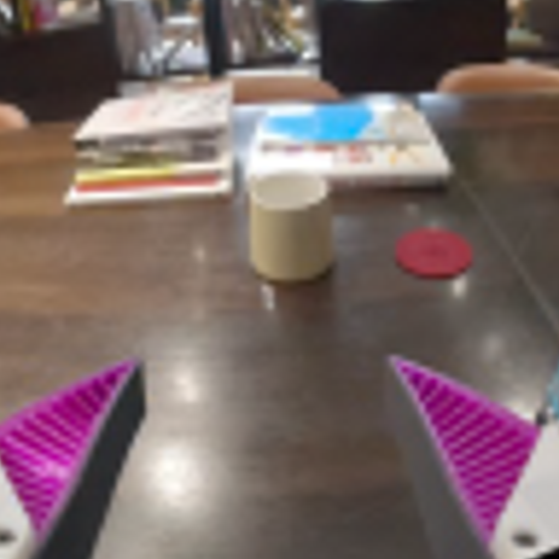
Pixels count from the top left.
Estimate the distance between the camera and the spot at pixel (x=55, y=299). In inches, please. Answer in JSON.
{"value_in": 20.6}
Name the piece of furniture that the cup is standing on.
A dark wooden table
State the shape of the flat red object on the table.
The flat red object is round, like a disc.
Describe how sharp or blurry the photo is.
Blurry and low-resolution
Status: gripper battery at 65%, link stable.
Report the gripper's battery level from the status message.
The gripper's battery is at 65%.
